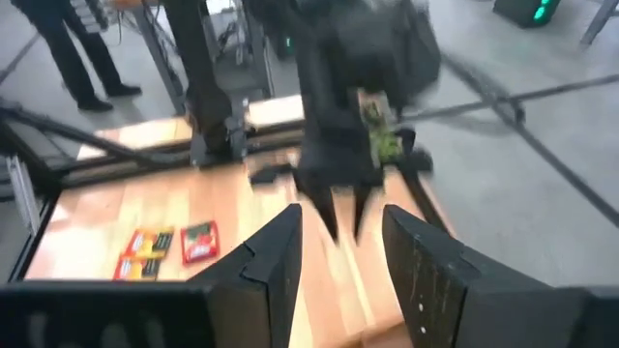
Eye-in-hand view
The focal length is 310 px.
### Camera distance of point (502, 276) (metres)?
0.064 m

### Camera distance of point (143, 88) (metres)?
2.510 m

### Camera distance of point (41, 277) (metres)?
0.540 m

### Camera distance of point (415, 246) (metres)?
0.084 m

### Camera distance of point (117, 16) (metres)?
1.715 m

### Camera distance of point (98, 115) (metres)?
2.311 m

